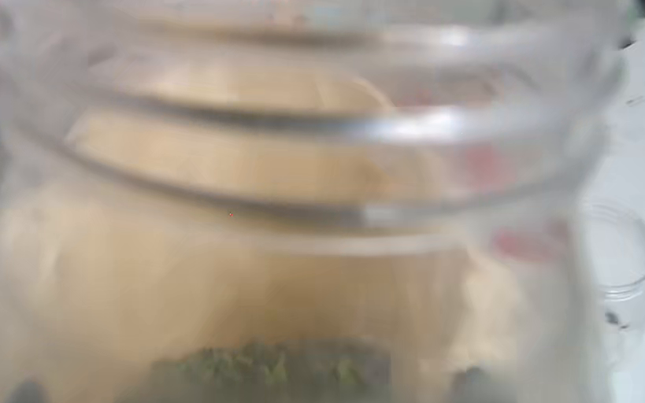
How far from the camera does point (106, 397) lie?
139mm

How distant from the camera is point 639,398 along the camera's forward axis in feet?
1.52

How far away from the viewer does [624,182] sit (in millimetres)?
554

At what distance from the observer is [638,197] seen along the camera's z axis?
1.782ft
